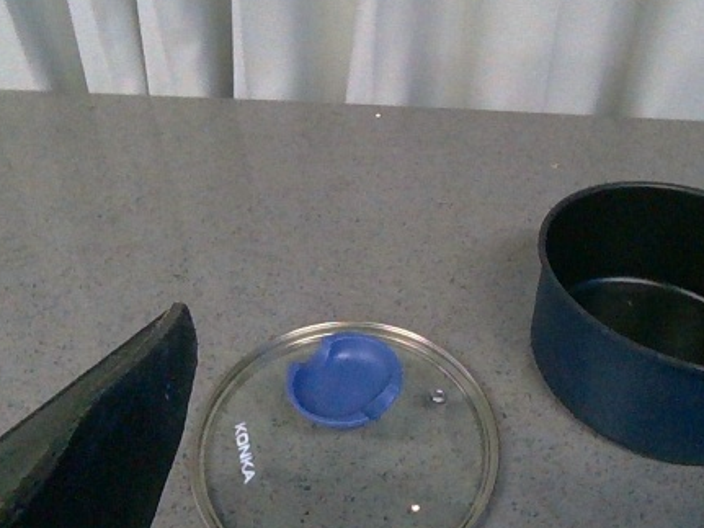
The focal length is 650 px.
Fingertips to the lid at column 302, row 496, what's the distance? 26.7 cm away.
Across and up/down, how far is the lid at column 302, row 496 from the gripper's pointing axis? You'd move 5.3 cm left and 22.7 cm down.
